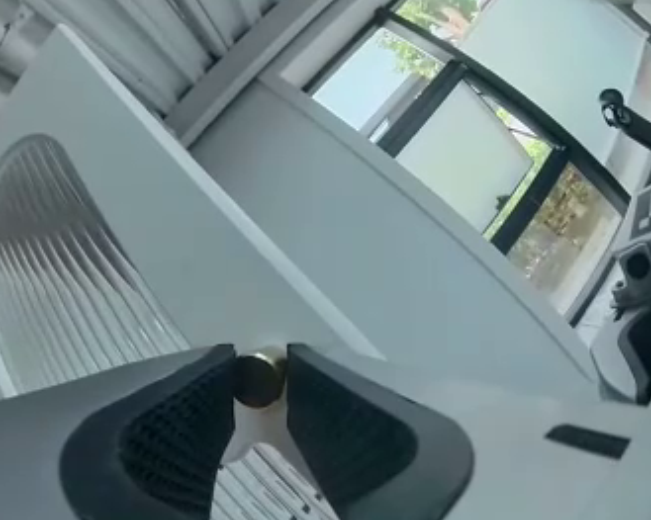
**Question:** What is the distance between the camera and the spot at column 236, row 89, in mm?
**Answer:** 1398 millimetres.

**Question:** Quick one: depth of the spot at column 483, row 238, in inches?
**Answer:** 53.3 inches.

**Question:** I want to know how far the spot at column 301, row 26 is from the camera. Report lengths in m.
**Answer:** 1.379 metres.

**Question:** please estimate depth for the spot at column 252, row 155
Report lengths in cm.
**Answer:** 143.5 centimetres.

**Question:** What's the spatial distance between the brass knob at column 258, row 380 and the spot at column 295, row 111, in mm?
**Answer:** 1540 millimetres.

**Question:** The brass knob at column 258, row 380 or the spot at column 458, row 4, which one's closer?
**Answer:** The brass knob at column 258, row 380.

